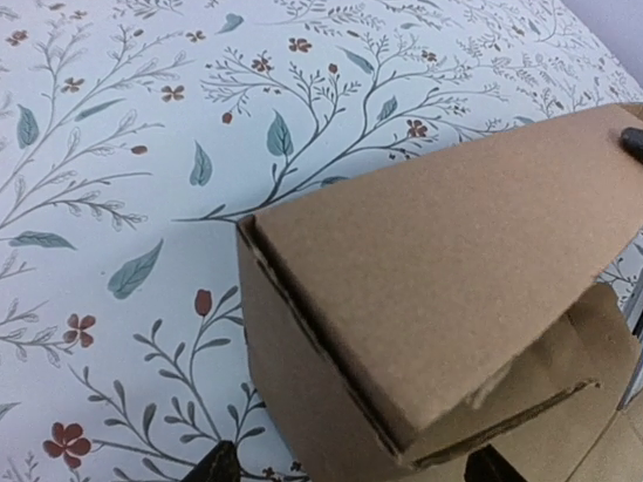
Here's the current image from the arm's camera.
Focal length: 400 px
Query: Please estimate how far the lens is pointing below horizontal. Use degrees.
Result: 60°
